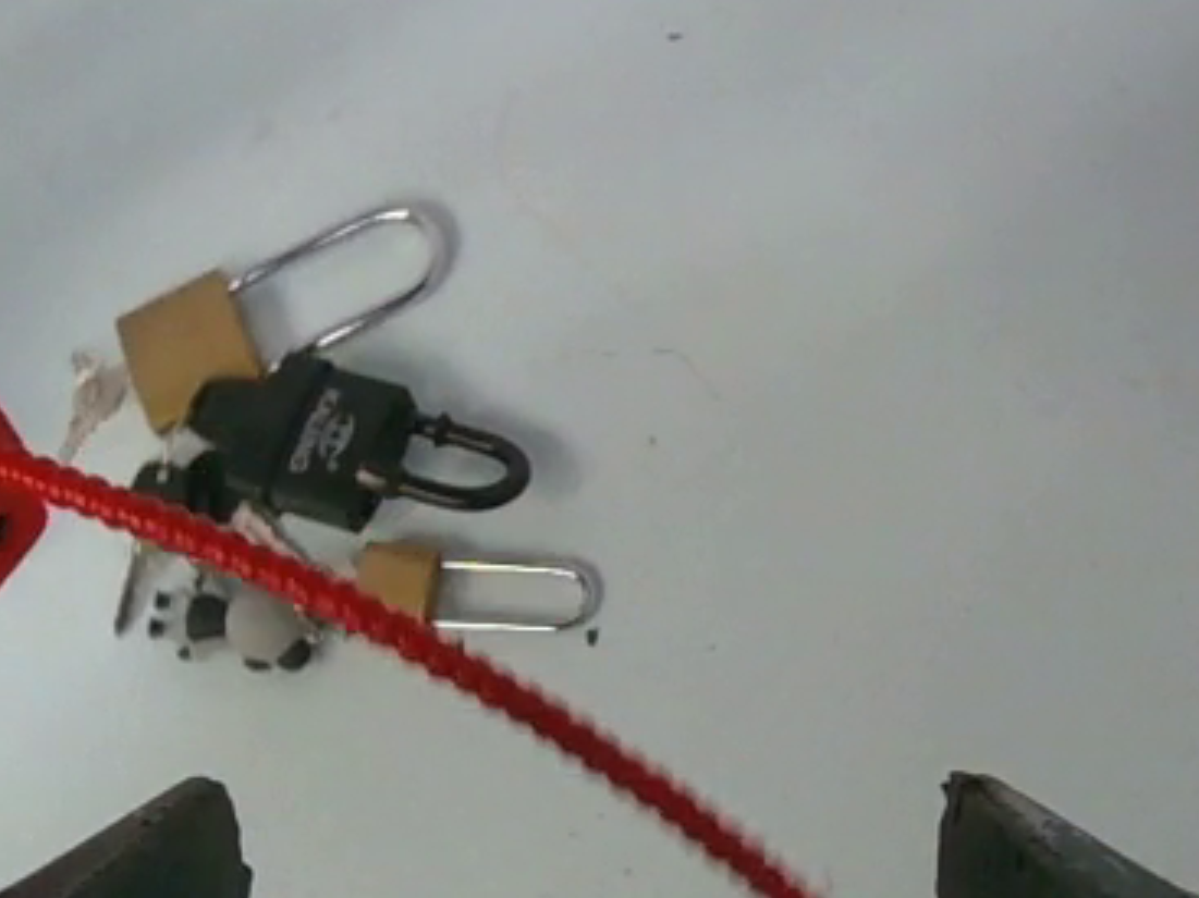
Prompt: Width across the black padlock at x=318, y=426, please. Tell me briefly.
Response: About 2.1 inches across.

